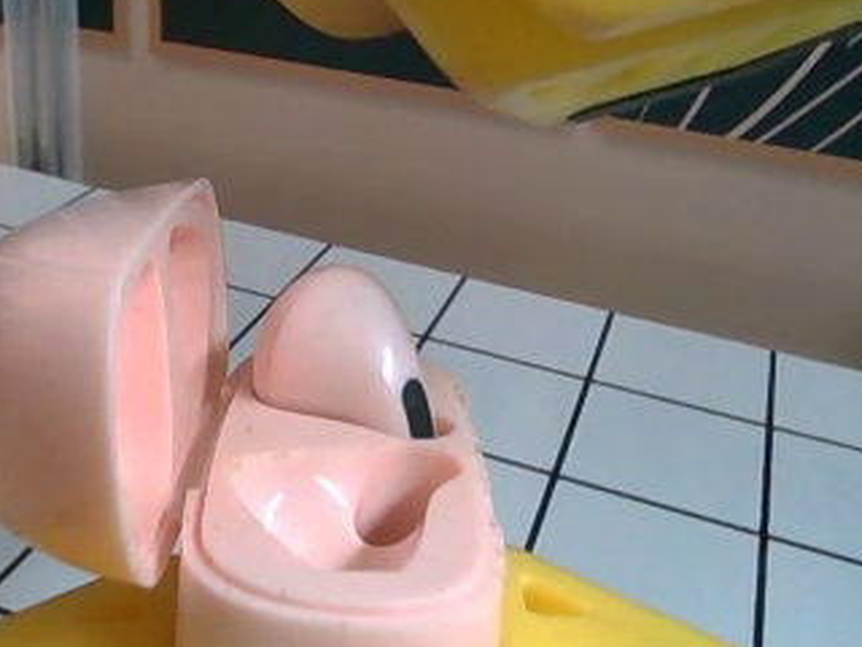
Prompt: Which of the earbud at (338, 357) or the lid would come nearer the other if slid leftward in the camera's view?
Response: the earbud

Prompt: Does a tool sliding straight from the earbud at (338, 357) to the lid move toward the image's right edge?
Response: no

